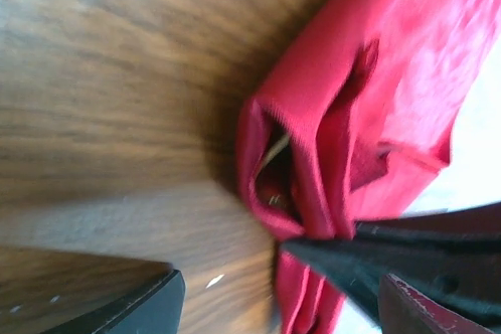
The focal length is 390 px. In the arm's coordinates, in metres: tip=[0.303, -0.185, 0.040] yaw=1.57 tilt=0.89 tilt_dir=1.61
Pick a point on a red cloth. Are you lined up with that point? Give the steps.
Red cloth: at (339, 94)
Going straight down, the gripper lands at: (219, 238)
Error right in the image ≈ 0.041 m
Error up in the image ≈ 0.057 m
Image right, in the arm's axes = (cos(yaw), sin(yaw)) = (cos(1.57), sin(1.57)) = (0.001, 1.000)
Image up, in the arm's axes = (-sin(yaw), cos(yaw)) = (-1.000, 0.001)
Move = error right × image right + error up × image up = 0.041 × (0.001, 1.000) + 0.057 × (-1.000, 0.001) = (-0.057, 0.041) m
Goal = tip + move = (0.303, -0.185) + (-0.057, 0.041) = (0.246, -0.144) m
Distance to move = √((-0.057)² + 0.041²) = 0.070 m
Lined up (within 0.02 m)? 0.070 ≥ 0.02, so no
